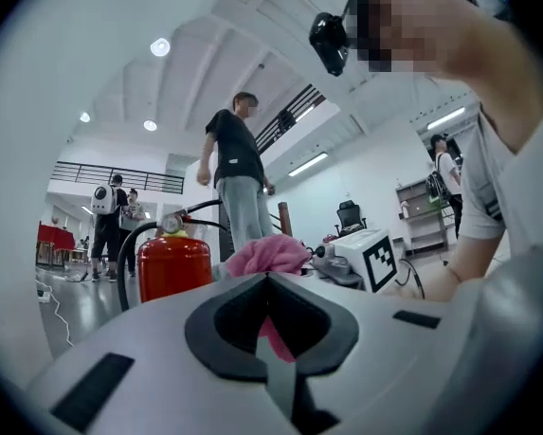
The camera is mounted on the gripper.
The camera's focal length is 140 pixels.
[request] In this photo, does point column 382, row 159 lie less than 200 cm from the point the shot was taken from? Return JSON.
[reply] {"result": false}
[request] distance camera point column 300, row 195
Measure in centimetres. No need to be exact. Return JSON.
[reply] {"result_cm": 410}
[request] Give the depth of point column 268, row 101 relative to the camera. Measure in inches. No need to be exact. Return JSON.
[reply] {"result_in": 189}
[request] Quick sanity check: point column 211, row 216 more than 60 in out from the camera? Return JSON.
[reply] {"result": true}
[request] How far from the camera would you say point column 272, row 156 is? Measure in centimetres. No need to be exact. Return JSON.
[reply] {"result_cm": 316}
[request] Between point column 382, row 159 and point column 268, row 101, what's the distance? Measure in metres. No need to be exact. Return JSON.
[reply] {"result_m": 4.91}
